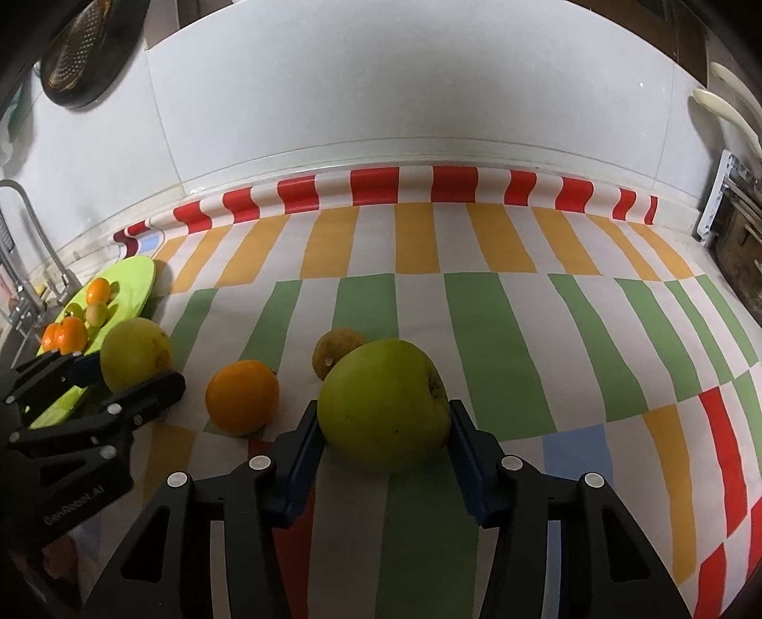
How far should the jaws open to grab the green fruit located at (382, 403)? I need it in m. 0.044 meters
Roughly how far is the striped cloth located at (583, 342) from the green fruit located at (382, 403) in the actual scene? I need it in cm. 13.5 centimeters
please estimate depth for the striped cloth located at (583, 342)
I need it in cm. 14.7 centimeters
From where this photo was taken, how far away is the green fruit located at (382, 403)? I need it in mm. 85 millimeters
